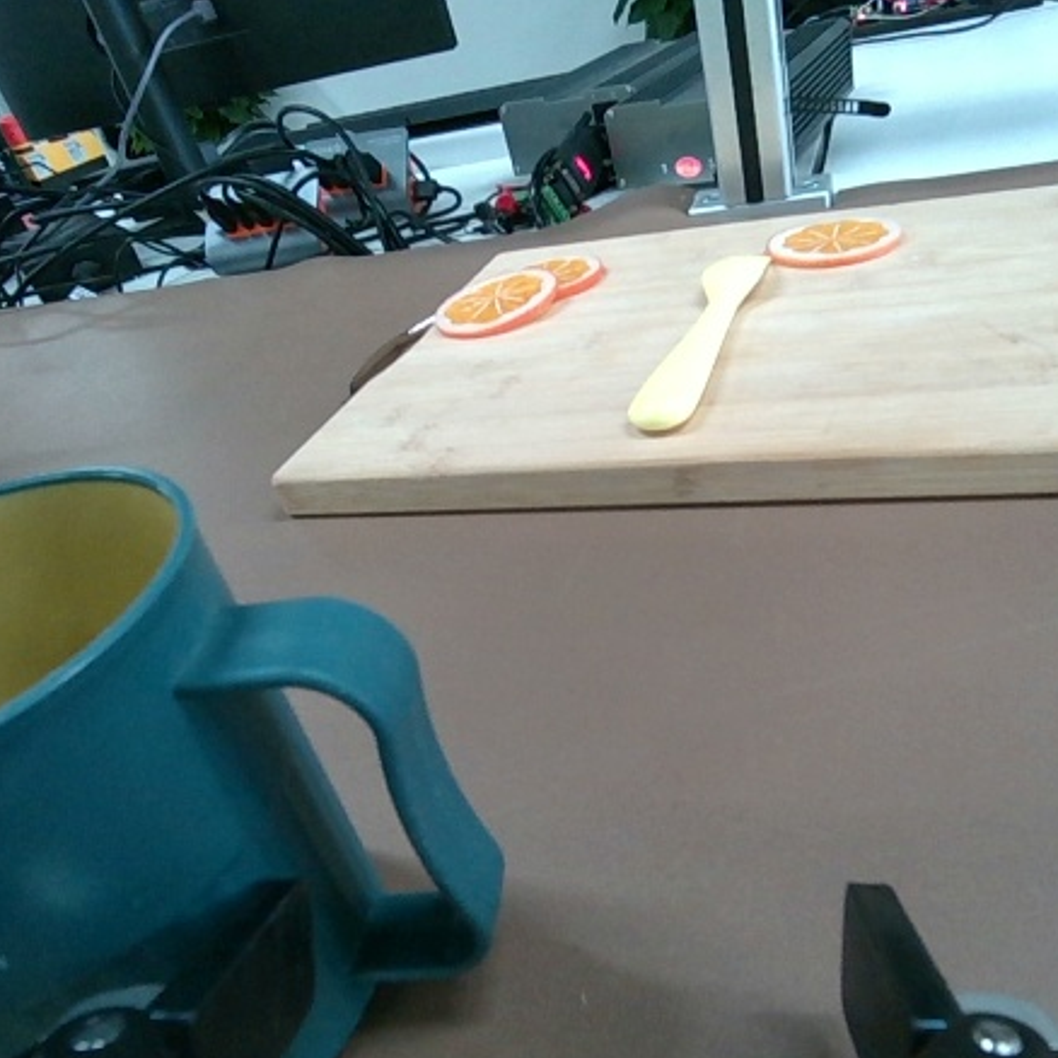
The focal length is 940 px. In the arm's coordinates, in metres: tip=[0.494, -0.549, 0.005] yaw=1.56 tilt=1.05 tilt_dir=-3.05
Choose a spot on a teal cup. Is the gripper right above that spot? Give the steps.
Teal cup: at (88, 769)
Spot straight below the gripper: (593, 982)
Offset right in the picture ≈ -0.041 m
Offset up in the picture ≈ -0.020 m (as if seen from straight overhead; perspective puts the point's pixel above the landing spot)
Picture right, in the arm's axes = (cos(yaw), sin(yaw)) = (cos(1.56), sin(1.56)) = (0.011, 1.000)
Picture up, in the arm's axes = (-sin(yaw), cos(yaw)) = (-1.000, 0.011)
Move = offset right · picture right + offset up · picture up = -0.041 · (0.011, 1.000) + (-0.020) · (-1.000, 0.011) = (0.020, -0.041) m
New position = tip + move = (0.494, -0.549) + (0.020, -0.041) = (0.514, -0.590) m
Distance to move = √(0.020² + (-0.041)²) = 0.046 m
Lined up (within 0.02 m)? 0.046 ≥ 0.02, so no
